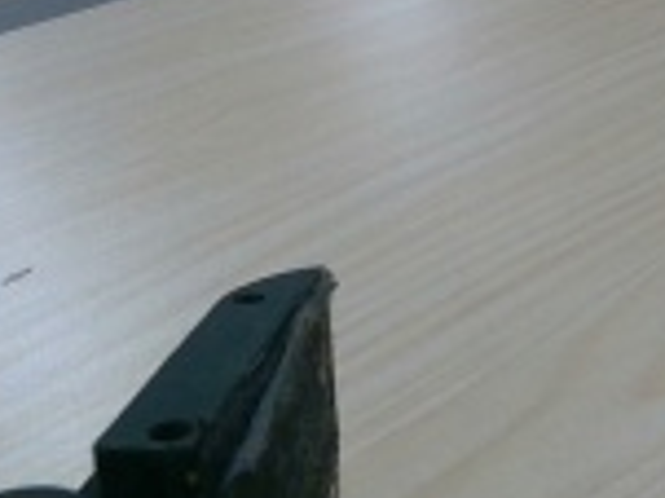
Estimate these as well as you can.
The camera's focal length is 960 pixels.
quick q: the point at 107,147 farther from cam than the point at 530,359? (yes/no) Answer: Yes.
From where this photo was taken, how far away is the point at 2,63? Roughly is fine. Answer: Roughly 42 cm from the viewpoint.
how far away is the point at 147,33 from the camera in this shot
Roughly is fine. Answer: Roughly 43 cm from the viewpoint.
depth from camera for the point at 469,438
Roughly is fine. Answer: Approximately 20 cm.
